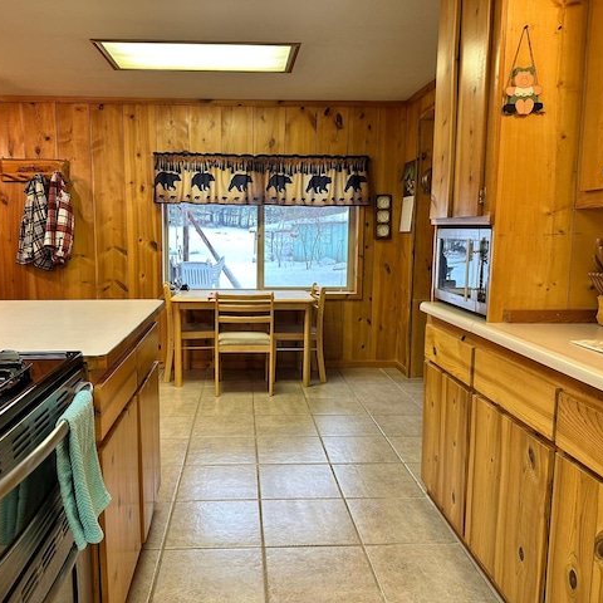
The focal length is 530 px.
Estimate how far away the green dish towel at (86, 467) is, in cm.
111.5
